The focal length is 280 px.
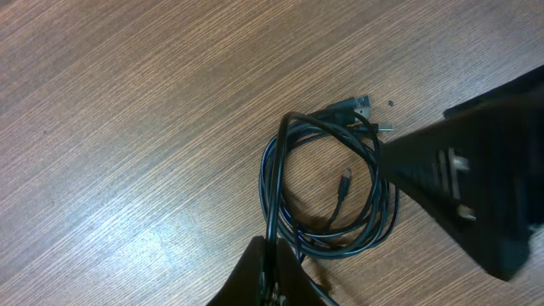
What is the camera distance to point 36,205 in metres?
0.266

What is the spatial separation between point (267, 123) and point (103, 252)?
0.645ft

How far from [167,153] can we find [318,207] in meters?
0.150

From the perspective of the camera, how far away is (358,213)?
0.246 meters

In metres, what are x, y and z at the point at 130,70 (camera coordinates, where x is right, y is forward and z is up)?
(-0.140, 0.270, 0.082)

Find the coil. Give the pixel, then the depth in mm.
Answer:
[327, 184], 249 mm

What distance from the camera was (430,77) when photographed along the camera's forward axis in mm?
251

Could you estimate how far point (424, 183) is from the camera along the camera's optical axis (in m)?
0.127

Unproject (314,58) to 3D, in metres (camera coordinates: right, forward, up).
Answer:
(0.039, 0.259, 0.090)

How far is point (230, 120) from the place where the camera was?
260 millimetres

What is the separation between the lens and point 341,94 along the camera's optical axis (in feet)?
0.837

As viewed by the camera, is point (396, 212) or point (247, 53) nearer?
point (396, 212)

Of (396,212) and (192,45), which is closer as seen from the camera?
(396,212)

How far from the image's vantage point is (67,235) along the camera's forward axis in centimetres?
26.2

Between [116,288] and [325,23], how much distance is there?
0.318 metres

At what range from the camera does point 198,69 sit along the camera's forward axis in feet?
0.872

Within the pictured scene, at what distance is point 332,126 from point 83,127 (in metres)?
0.240
